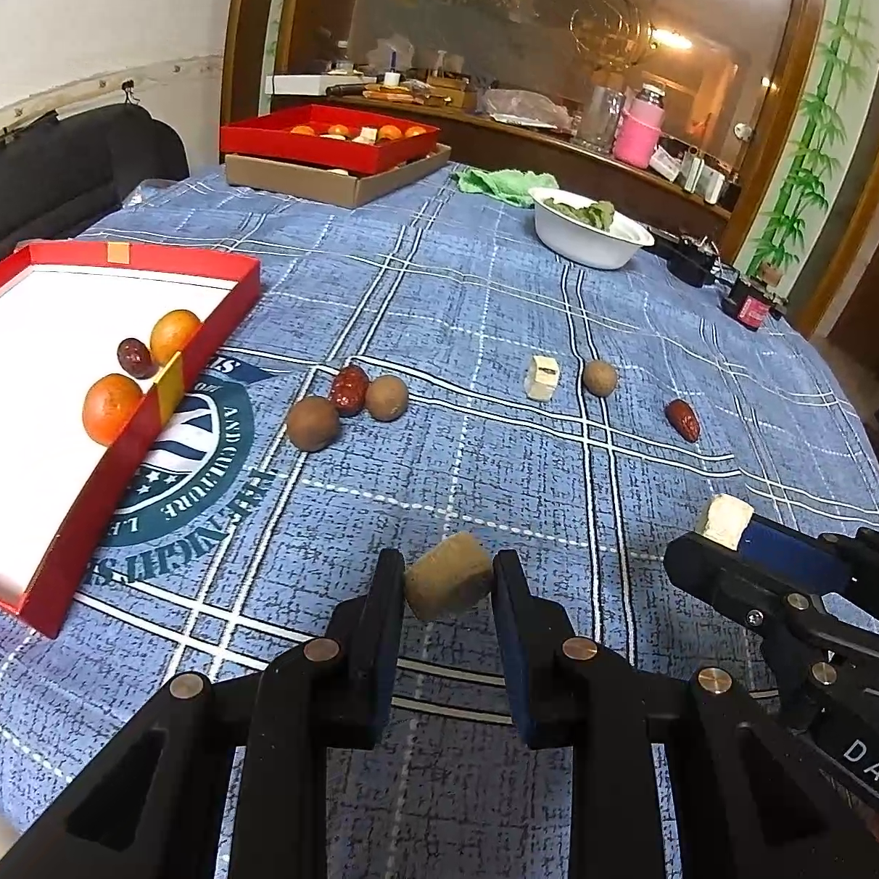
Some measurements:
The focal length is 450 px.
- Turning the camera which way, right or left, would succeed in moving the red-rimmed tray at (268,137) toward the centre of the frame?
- left
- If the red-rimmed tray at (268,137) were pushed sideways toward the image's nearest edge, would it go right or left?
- left
